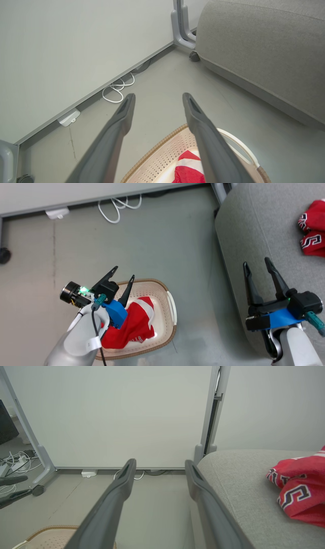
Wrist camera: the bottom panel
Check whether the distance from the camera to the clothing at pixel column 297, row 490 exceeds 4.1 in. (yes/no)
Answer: Yes
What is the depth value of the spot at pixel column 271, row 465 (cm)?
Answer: Estimated at 31.5 cm.
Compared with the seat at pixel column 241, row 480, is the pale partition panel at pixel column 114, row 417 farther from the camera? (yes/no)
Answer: Yes
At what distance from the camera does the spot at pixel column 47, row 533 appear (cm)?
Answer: Roughly 38.5 cm.
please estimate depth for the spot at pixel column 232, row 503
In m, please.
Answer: Depth: 0.249 m.
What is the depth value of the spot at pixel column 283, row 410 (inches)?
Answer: It's 23.2 in away.
